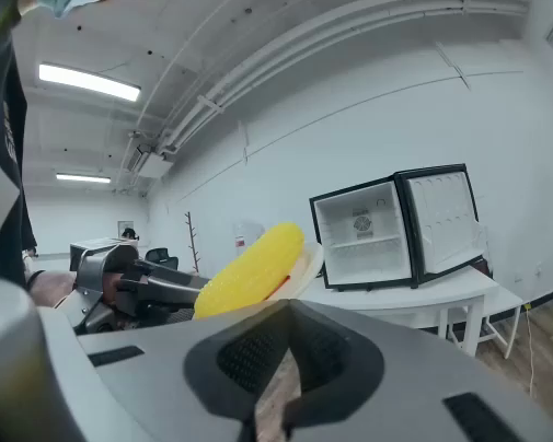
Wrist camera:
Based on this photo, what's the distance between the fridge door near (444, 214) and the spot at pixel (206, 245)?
8.8 ft.
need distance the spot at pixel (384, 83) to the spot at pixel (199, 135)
9.2 ft.
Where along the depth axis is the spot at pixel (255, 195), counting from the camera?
6.2 ft.
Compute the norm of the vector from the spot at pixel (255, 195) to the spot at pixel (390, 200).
4.7 ft.
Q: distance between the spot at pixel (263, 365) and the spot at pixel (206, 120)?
8.3 ft.
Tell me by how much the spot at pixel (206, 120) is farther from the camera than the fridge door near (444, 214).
4.8 ft.
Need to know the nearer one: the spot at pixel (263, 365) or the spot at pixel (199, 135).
The spot at pixel (263, 365).
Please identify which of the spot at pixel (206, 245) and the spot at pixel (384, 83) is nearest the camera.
The spot at pixel (384, 83).
